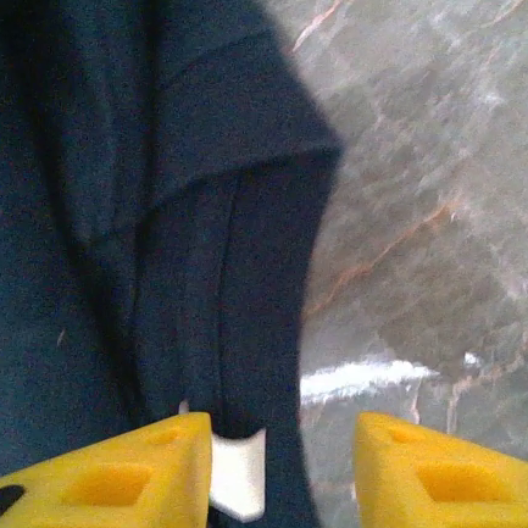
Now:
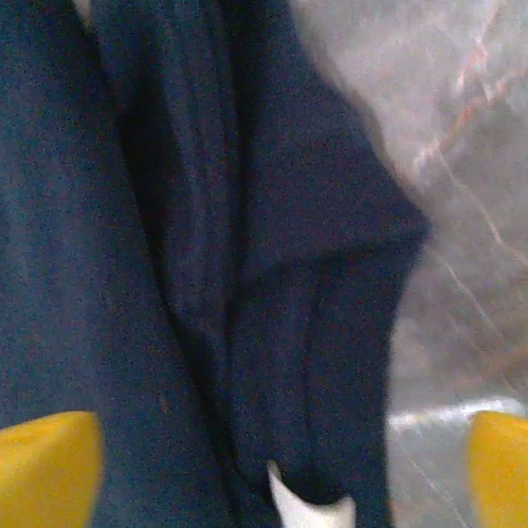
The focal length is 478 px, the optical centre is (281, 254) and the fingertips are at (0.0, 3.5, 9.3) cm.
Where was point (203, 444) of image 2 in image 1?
[105, 381]
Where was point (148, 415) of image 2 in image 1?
[42, 347]
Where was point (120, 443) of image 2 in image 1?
[9, 378]
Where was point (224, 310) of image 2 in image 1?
[134, 236]
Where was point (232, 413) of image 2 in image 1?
[138, 349]
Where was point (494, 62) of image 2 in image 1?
out of view
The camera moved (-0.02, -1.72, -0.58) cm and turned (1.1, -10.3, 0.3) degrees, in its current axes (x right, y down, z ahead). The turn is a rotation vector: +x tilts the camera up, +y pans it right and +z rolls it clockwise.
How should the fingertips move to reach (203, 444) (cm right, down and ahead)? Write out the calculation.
In image 1: (105, 381)
Lens distortion: small
With the camera's turn undone = (105, 381) rotated by (-1.1, 10.3, -0.3) degrees = (197, 385)
Parallax in y = 385 - 444 = -59 px
Pixels from centre = 385 - 254 = 131 px
Depth = (focal length × move down - pixels from centre × move ahead) / parallax = (478 × (-1.72) - 131 × (-0.58)) / (-59) = (-822.16 - (-75.98)) / (-59) = -746.18 / (-59) = 12.6 cm
Right of the camera = (x - centre x) × depth / focal length = (203 - 281) × 12.6 / 478 = -2.1 cm
Down from the camera = (y - centre y) × depth / focal length = (444 - 254) × 12.6 / 478 = 5.0 cm
From the fingertips = (right, down, depth) - fingertips = (-2.1, 5.0, 12.6) - (0.0, 3.5, 9.3) = (-2.1, 1.5, 3.3) cm
Would the fingertips close on that exact spot? no
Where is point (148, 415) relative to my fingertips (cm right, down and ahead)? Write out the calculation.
In image 1: (42, 347)
Lens distortion: small
With the camera's turn undone = (42, 347) rotated by (-1.1, 10.3, -0.3) degrees = (141, 351)
Parallax in y = 351 - 415 = -64 px
Pixels from centre = 351 - 254 = 97 px
Depth = (focal length × move down - pixels from centre × move ahead) / parallax = (478 × (-1.72) - 97 × (-0.58)) / (-64) = (-822.16 - (-56.26)) / (-64) = -765.9 / (-64) = 12.0 cm
Right of the camera = (x - centre x) × depth / focal length = (148 - 281) × 12.0 / 478 = -3.3 cm
Down from the camera = (y - centre y) × depth / focal length = (415 - 254) × 12.0 / 478 = 4.0 cm
From the fingertips = (right, down, depth) - fingertips = (-3.3, 4.0, 12.0) - (0.0, 3.5, 9.3) = (-3.3, 0.5, 2.7) cm
Would the fingertips close on that exact spot? no
